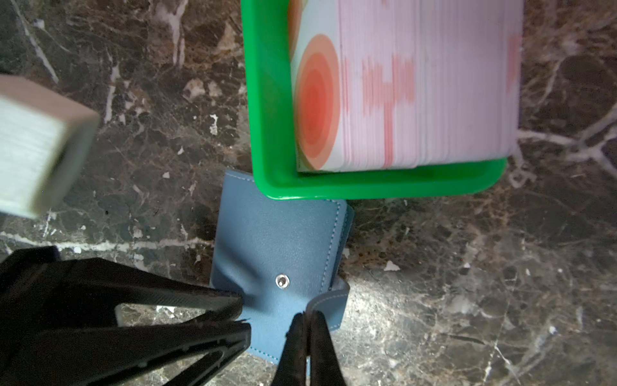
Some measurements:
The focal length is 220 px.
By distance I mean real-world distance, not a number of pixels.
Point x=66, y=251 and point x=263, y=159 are 21.5cm apart.
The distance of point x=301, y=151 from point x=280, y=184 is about 2.8cm.
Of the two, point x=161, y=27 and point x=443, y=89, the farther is point x=161, y=27.
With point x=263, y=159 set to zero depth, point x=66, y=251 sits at 8.9cm.
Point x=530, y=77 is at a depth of 10.5cm.
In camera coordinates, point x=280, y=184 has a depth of 9.9cm.
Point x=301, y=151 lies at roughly 11.8cm from the camera.
